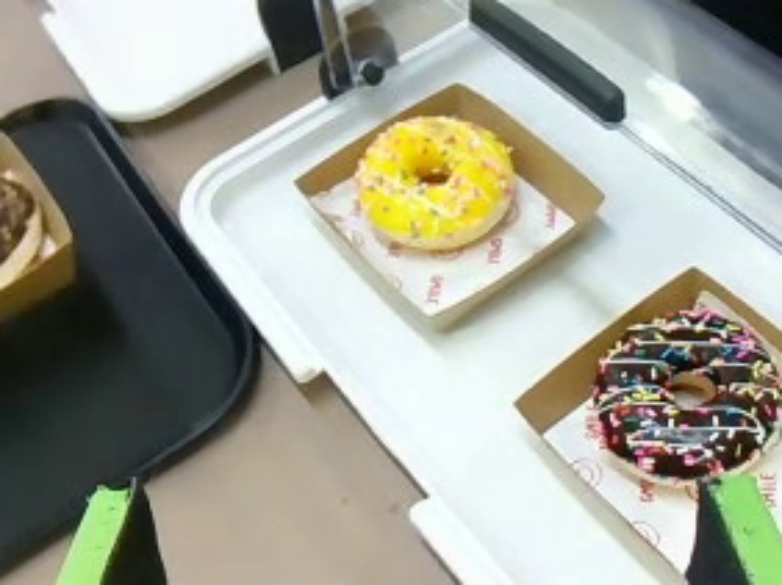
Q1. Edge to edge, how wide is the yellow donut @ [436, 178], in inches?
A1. 3.4 in

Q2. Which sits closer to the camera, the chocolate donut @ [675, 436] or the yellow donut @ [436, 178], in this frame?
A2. the chocolate donut

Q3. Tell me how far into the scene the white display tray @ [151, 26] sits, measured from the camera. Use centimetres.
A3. 75.8 cm

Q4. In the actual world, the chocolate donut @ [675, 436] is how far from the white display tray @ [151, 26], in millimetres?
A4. 520 mm

